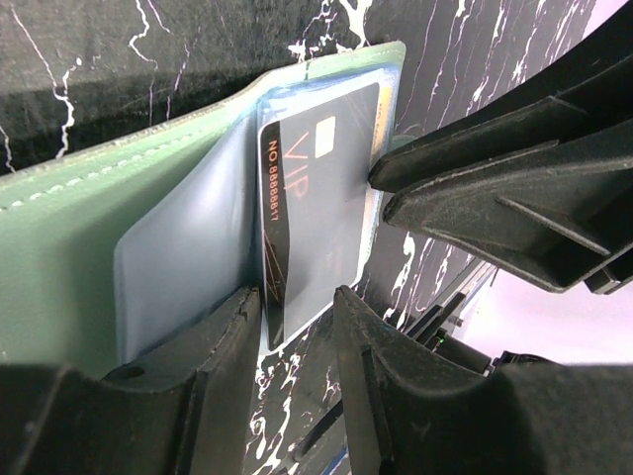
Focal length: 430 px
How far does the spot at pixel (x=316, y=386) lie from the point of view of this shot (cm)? 24.7
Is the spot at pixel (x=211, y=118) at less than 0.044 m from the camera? no
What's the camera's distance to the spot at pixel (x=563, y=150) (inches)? 5.3
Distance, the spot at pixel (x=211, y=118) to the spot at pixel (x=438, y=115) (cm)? 16.3
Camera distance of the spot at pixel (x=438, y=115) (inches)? 9.1
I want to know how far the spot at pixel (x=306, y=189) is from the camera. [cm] 13.0
